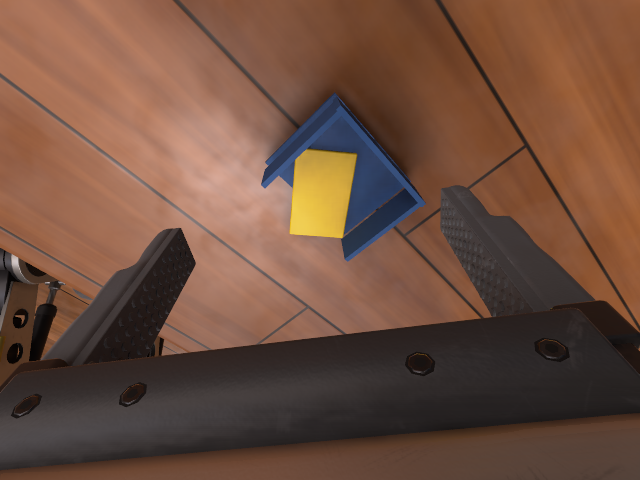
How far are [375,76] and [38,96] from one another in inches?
7.69

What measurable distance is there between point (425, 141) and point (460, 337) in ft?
0.62

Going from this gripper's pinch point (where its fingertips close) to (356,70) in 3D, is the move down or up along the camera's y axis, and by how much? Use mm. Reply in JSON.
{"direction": "up", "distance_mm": 93}

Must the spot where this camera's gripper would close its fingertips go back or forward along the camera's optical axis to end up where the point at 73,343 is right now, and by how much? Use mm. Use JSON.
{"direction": "back", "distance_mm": 57}

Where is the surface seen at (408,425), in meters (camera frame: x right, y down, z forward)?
(0.012, 0.026, 0.049)

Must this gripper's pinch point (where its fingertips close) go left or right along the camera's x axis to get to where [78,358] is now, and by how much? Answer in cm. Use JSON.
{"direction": "left", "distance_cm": 5.9}

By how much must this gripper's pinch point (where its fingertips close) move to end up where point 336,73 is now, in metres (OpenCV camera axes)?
(0.014, -0.091, 0.049)

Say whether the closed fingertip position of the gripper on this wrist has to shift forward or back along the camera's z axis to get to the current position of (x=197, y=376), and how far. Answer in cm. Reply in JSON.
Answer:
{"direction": "back", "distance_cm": 8.9}

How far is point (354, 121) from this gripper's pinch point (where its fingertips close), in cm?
6.4

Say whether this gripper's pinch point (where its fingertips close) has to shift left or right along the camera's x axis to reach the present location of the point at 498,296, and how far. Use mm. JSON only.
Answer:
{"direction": "right", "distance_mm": 55}

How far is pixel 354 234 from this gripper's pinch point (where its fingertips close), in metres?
0.09

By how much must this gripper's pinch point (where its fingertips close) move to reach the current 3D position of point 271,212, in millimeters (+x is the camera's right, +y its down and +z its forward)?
(-30, -14, 95)

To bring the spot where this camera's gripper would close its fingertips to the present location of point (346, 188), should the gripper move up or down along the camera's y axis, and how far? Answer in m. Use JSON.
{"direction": "up", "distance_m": 0.029}

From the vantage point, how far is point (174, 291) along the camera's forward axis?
0.457ft

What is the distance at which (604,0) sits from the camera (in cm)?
18.8

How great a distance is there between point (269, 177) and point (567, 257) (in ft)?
0.81

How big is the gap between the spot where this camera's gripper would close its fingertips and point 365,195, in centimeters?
9.5

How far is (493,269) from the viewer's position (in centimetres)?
10.0

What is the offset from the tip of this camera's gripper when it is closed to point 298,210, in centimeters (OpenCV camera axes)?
(-1.1, -1.5, 8.6)

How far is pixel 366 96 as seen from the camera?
0.21 m
